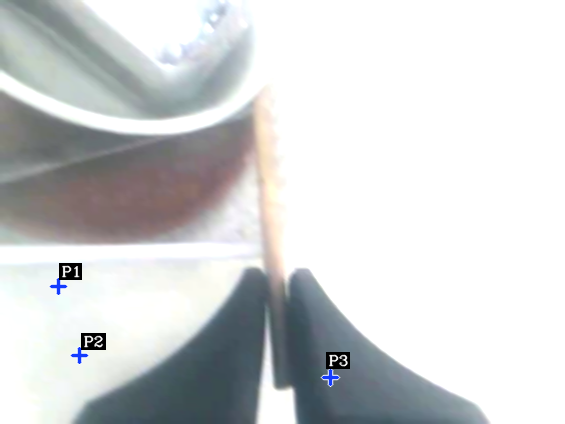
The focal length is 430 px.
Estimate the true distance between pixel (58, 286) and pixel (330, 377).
About 6.5 inches.
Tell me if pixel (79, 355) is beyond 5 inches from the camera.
Yes.
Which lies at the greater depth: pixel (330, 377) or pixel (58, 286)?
Pixel (58, 286).
